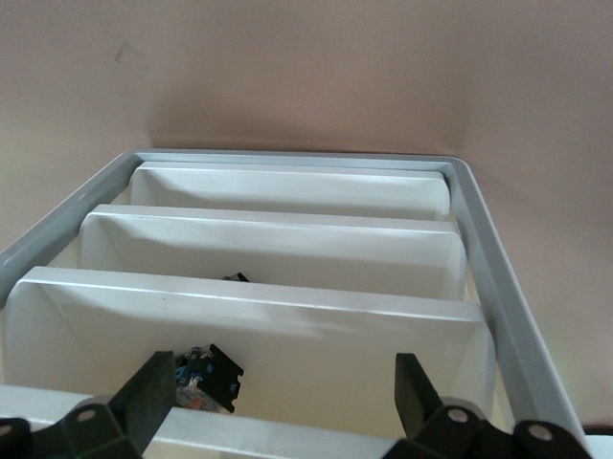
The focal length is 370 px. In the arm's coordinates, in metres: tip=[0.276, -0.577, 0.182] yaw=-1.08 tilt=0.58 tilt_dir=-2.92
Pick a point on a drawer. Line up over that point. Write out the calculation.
Drawer: pixel (287, 437)
Spot straight below the gripper: (302, 304)
Offset right in the picture ≈ 0.006 m, after correcting for the viewing angle (in raw pixels, the point is left of the landing spot)
Offset up in the picture ≈ -0.006 m
Picture right, in the arm's axes = (cos(yaw), sin(yaw)) = (cos(-1.08), sin(-1.08)) = (0.471, -0.882)
Picture up, in the arm's axes = (-sin(yaw), cos(yaw)) = (0.882, 0.471)
Move = offset right * picture right + offset up * picture up = 0.006 * (0.471, -0.882) + (-0.006) * (0.882, 0.471) = (-0.002, -0.008) m
New position = tip + move = (0.276, -0.577) + (-0.002, -0.008) = (0.274, -0.585) m
Length of the move = sqrt((-0.002)^2 + (-0.008)^2) = 0.008 m
Lined up before moving (within 0.02 m)? 0.008 < 0.02, so yes
